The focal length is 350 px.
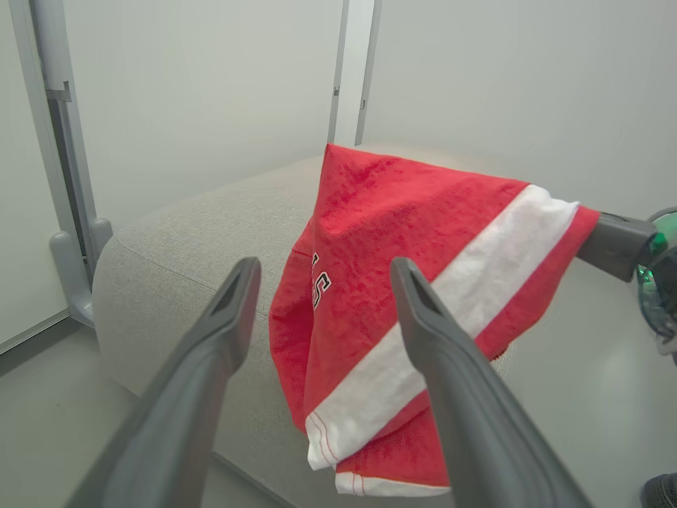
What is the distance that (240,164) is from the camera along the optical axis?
1.04m

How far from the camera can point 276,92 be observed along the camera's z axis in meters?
1.07

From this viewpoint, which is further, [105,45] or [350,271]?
[105,45]

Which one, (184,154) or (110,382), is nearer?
(110,382)

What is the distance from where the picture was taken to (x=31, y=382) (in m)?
0.61

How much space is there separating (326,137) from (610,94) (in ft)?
3.35

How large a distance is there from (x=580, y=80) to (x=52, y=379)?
161.7cm

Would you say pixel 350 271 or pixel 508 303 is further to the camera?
pixel 350 271

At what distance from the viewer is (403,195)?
0.19 metres

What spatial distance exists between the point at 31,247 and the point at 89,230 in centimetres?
10.7

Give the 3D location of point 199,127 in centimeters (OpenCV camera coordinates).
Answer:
(-34.7, -31.8, 84.4)

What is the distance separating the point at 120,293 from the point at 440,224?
0.41m

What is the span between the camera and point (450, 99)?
126.5cm

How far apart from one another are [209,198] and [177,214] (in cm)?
6.8

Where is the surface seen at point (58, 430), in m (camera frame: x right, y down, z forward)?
(-0.453, 0.286, 0.539)

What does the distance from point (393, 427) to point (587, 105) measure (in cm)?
134.6

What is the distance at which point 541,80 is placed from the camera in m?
1.12

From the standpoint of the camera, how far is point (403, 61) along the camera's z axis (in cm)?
129.1

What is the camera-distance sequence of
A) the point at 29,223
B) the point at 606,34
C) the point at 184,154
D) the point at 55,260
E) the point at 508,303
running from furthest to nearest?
the point at 606,34, the point at 184,154, the point at 55,260, the point at 29,223, the point at 508,303

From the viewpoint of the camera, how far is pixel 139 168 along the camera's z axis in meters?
0.73

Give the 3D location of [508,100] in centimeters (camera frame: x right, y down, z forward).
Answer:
(60.6, -54.5, 118.7)

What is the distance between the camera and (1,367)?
621mm

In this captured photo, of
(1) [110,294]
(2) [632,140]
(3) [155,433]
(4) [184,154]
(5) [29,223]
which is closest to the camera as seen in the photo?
(3) [155,433]
